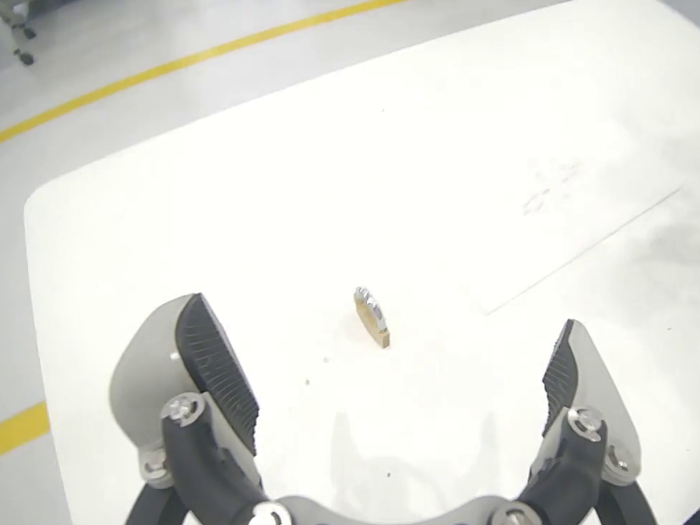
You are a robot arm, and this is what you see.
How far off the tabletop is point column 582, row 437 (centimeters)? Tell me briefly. It's 20 cm up.
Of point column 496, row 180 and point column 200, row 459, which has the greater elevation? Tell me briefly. It's point column 200, row 459.
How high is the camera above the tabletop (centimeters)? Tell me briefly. It's 29 cm up.
